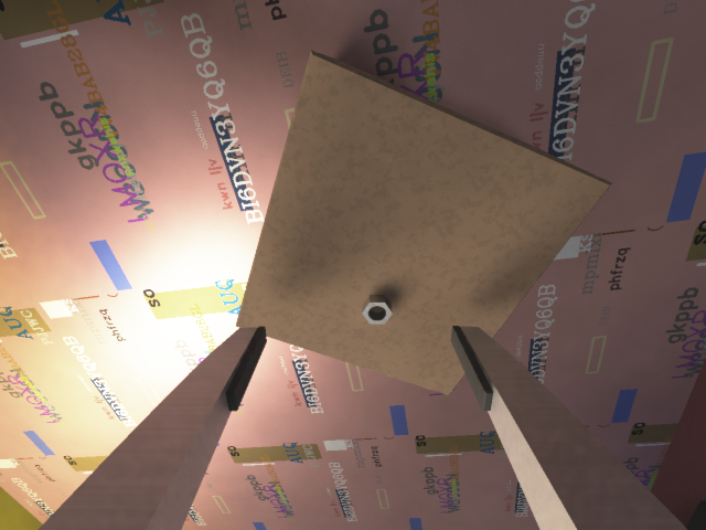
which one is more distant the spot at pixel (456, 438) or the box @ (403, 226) The spot at pixel (456, 438) lies farther out.
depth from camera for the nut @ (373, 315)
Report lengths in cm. Depth: 13.1 centimeters.
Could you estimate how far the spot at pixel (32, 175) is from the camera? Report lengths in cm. I'd say 18.0 centimeters.
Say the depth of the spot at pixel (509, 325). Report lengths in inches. 8.3 inches from the camera.
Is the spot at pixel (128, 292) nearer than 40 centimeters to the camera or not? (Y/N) Y
